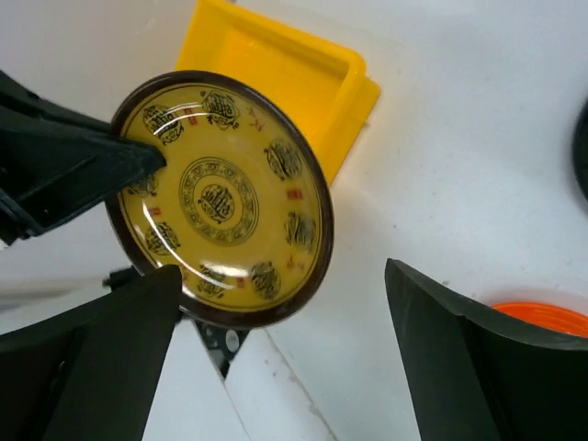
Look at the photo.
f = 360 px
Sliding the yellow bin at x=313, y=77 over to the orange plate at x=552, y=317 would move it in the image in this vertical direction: down.
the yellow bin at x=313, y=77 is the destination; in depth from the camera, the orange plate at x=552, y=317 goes farther
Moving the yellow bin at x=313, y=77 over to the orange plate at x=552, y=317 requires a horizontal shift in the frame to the right.
